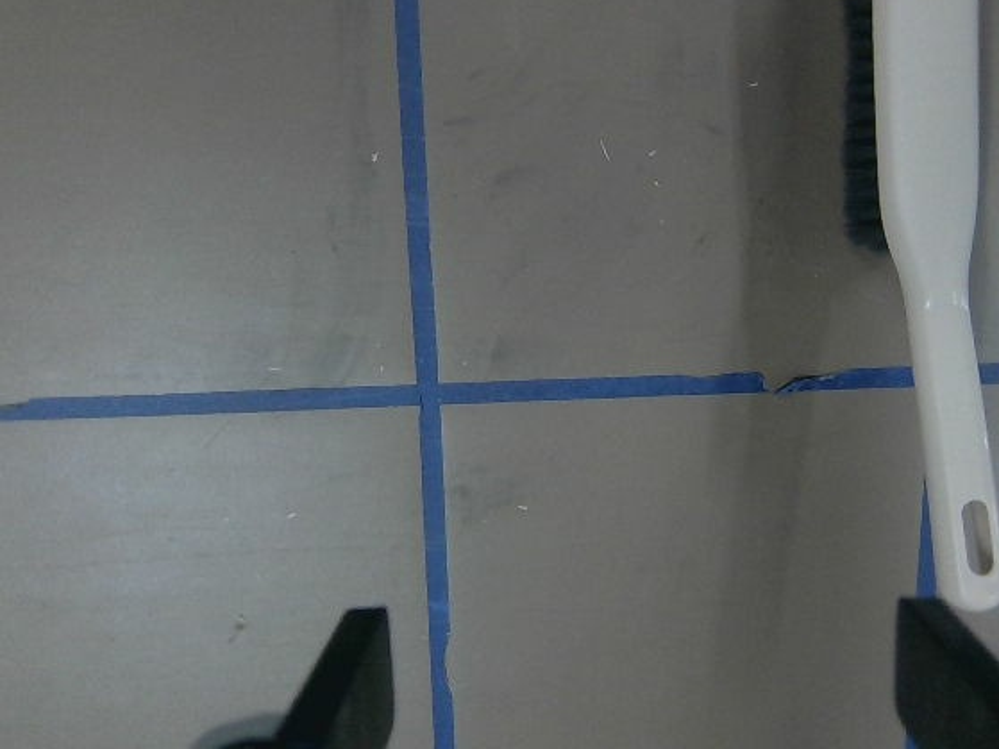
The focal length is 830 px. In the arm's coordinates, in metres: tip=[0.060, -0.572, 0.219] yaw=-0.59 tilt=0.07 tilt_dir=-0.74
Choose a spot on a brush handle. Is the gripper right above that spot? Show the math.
Brush handle: pixel (926, 47)
Going straight down, the gripper lands at: (571, 395)
Offset right in the image ≈ 0.134 m
Offset up in the image ≈ 0.139 m
Image right, in the arm's axes = (cos(yaw), sin(yaw)) = (cos(-0.59), sin(-0.59)) = (0.831, -0.556)
Image up, in the arm's axes = (-sin(yaw), cos(yaw)) = (0.556, 0.831)
Move = offset right · image right + offset up · image up = 0.134 · (0.831, -0.556) + 0.139 · (0.556, 0.831) = (0.189, 0.041) m
Target = tip + move = (0.060, -0.572) + (0.189, 0.041) = (0.249, -0.531) m
Distance to move = √(0.189² + 0.041²) = 0.193 m
Lined up (within 0.02 m)? 0.193 ≥ 0.02, so no
